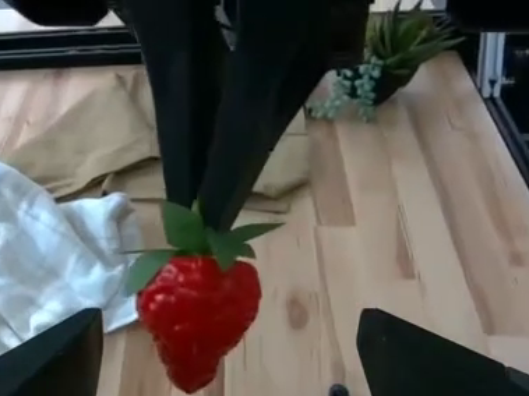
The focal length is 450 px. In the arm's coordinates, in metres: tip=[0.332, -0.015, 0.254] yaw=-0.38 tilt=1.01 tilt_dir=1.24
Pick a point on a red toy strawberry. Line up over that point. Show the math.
Red toy strawberry: pixel (200, 318)
Spot straight below the gripper: below the image
Offset right in the image: about -0.011 m
Offset up in the image: about 0.008 m
Image right, in the arm's axes = (cos(yaw), sin(yaw)) = (cos(-0.38), sin(-0.38)) = (0.929, -0.371)
Image up, in the arm's axes = (-sin(yaw), cos(yaw)) = (0.371, 0.929)
Move = offset right * image right + offset up * image up = -0.011 * (0.929, -0.371) + 0.008 * (0.371, 0.929) = (-0.007, 0.012) m
Target = tip + move = (0.332, -0.015) + (-0.007, 0.012) = (0.325, -0.003) m
Distance to move = sqrt((-0.007)^2 + 0.012^2) = 0.014 m
Already lined up (within 0.02 m)? 0.014 < 0.02, so yes
